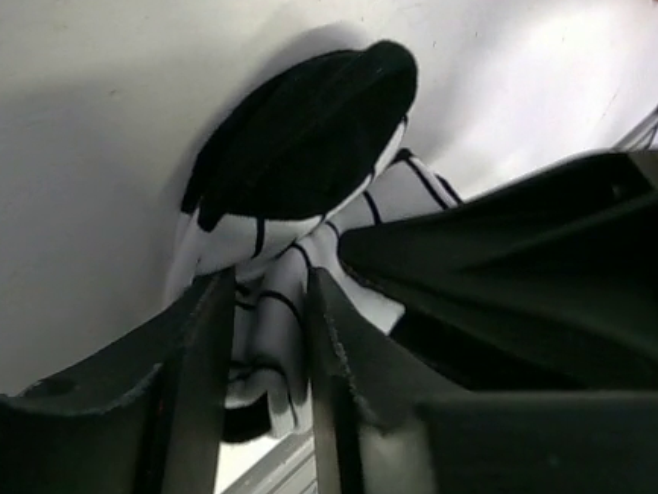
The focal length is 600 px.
the point at column 322, row 60 vs the point at column 22, row 310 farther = the point at column 322, row 60
the point at column 31, row 274 camera distance = 4.2 in
true distance the point at column 368, row 353 to the white sock at column 265, row 271 = 2.3 in
range to the white sock at column 265, row 271 = 5.7 in
the point at column 368, row 353 depth value = 3.6 in
the point at column 576, row 190 depth value = 6.1 in
distance from the point at column 31, row 274 to the point at column 596, row 47 = 13.1 in
the point at column 123, row 190 depth estimate = 4.6 in
